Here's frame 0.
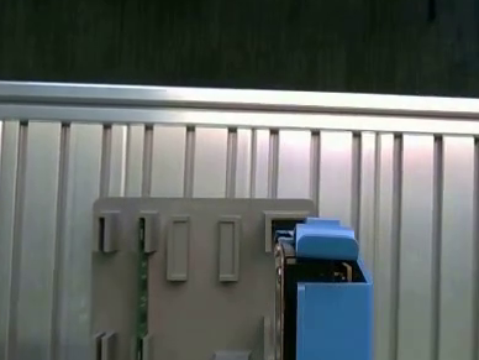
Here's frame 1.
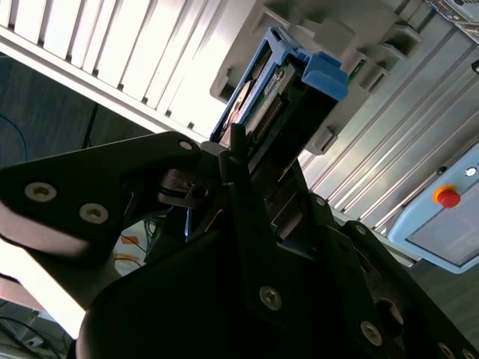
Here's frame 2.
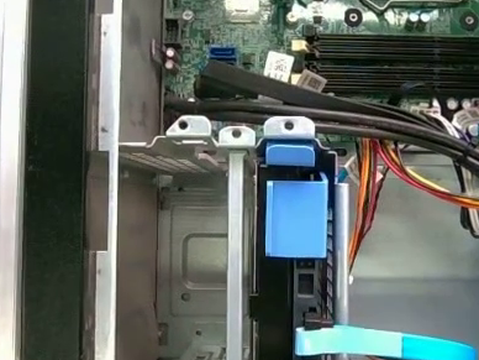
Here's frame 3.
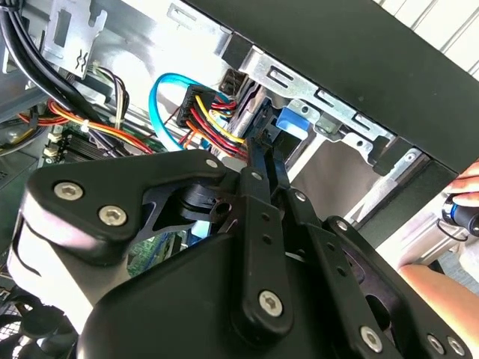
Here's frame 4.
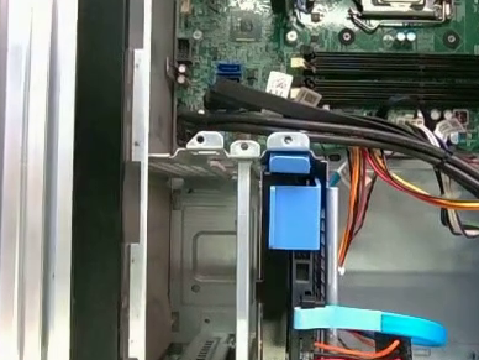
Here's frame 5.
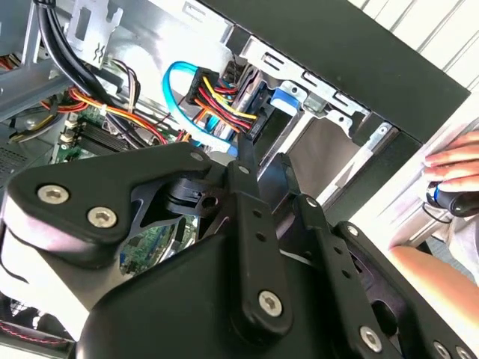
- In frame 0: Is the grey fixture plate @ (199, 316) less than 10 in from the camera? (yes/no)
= no
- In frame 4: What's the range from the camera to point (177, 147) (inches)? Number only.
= 13.7
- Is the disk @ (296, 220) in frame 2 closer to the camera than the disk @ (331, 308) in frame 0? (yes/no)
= no
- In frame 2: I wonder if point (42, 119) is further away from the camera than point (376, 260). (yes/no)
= no
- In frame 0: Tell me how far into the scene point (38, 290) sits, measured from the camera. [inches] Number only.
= 18.5
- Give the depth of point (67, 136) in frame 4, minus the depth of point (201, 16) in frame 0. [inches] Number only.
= -37.1
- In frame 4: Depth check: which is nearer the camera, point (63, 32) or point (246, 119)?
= point (246, 119)
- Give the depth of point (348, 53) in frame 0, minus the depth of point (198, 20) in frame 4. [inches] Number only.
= 36.5
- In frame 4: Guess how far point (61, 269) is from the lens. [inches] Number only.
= 14.5
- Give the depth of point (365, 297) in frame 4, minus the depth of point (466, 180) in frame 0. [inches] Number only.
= -4.2
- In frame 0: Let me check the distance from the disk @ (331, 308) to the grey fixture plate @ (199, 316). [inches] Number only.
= 13.7
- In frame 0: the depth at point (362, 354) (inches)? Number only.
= 4.6
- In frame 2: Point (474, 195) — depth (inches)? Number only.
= 9.8
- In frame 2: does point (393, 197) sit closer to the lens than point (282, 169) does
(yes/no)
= no
